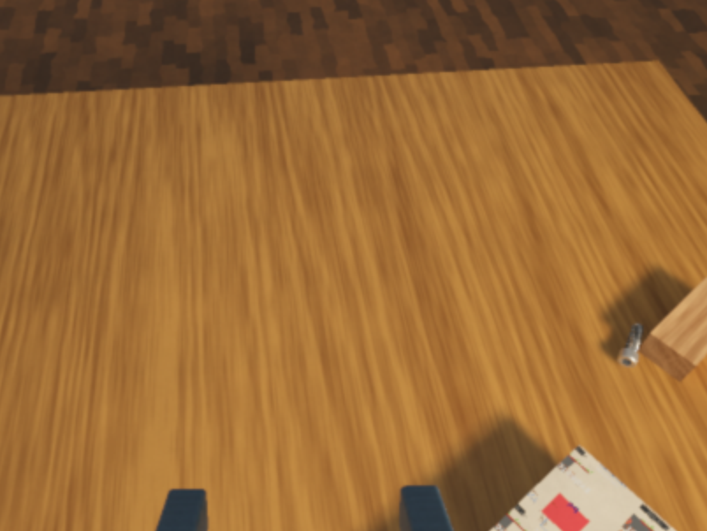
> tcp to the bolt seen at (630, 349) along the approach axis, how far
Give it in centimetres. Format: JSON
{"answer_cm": 25.1}
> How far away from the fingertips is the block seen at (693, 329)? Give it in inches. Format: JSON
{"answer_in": 14.6}
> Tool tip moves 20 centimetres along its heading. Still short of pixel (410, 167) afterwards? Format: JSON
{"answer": true}
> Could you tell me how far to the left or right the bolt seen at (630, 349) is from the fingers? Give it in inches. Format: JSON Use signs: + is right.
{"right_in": 8.9}
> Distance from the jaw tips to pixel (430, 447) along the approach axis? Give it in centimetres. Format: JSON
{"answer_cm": 20.5}
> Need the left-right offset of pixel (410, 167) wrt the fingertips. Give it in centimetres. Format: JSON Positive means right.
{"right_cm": 9.8}
